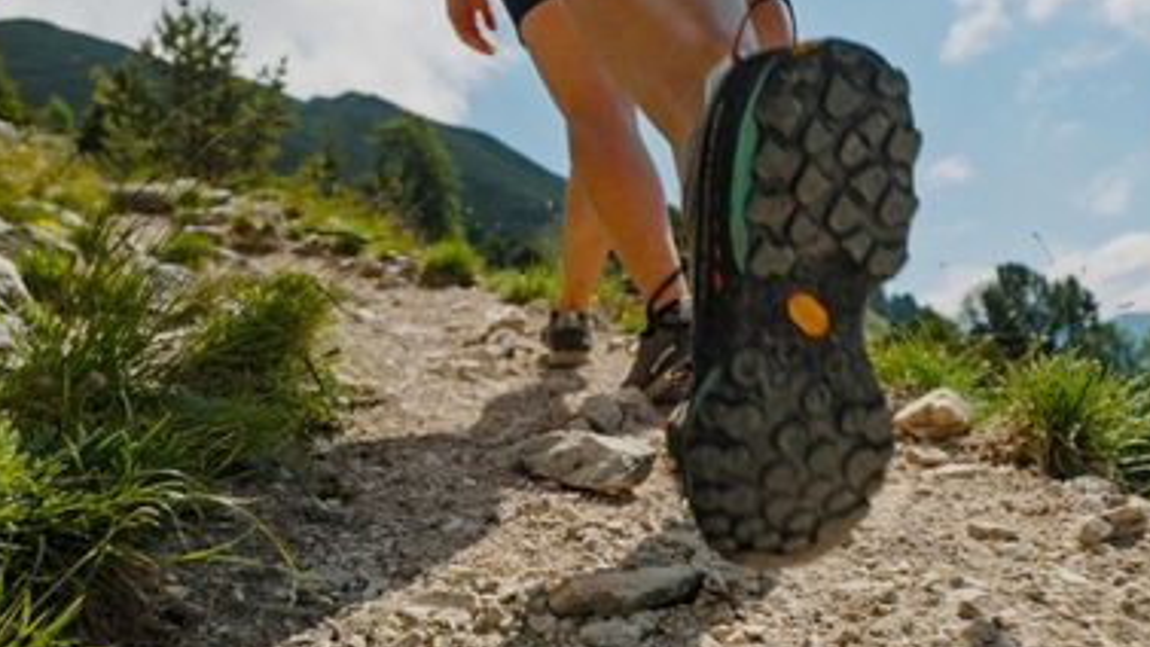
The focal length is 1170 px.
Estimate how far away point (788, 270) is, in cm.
60.8
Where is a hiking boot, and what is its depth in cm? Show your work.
Pixel: (791, 294)
Opposite edges: (767, 563), (815, 44)
Apparent size = √((815 - 767)² + (563 - 44)²) = 521 px
True size ≈ 27.0 cm
Distance = focal length · true size / apparent size = 1170 · 27.0 / 521 = 60.6 cm
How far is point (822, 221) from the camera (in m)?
0.610
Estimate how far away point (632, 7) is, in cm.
65.2
